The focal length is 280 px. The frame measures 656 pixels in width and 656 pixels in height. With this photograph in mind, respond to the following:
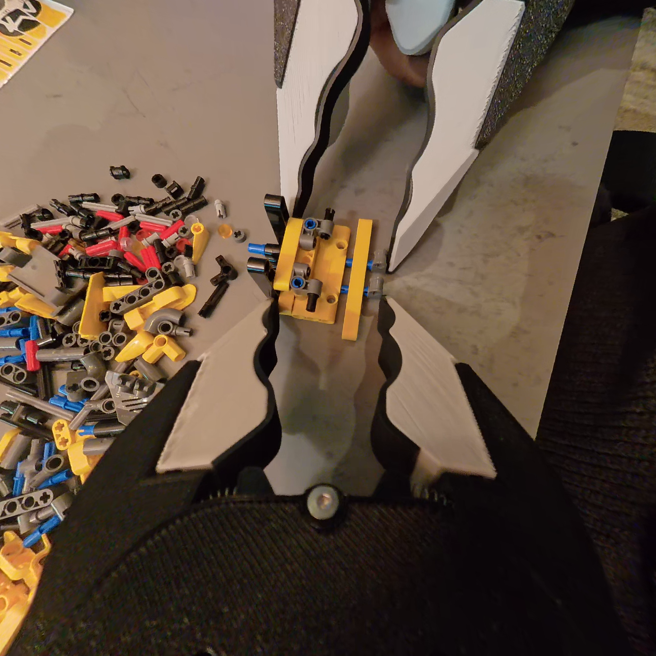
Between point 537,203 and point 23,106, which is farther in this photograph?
point 23,106

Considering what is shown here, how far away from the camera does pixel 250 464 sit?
68mm

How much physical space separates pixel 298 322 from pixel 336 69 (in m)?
0.112

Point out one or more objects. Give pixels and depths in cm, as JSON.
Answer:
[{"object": "dark knitted sleeve", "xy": [603, 355], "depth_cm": 13.5}, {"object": "small yellow brick assembly", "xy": [321, 259], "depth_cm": 15.3}, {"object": "loose yellow beam", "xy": [356, 276], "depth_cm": 15.0}, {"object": "yellow printed sheet", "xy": [21, 35], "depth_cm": 20.5}, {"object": "grey table", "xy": [142, 106], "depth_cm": 18.9}]

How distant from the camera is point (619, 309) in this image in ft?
0.455

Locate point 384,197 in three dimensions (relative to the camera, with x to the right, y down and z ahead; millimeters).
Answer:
(35, -81, 170)

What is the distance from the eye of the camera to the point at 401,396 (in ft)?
0.260

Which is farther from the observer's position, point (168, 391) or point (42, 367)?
point (42, 367)

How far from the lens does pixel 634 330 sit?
0.129m

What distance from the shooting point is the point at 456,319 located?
152mm

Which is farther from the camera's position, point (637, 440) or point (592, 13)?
point (592, 13)

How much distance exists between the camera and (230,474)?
0.064 m

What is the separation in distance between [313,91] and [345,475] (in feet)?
0.574

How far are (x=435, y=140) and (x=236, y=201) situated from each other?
0.116 metres

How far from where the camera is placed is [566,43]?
19.2 cm

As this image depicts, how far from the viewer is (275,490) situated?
5.33 inches

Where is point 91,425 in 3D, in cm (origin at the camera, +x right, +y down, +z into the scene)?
(-12.2, 5.0, 14.1)

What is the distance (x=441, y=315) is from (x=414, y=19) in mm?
131
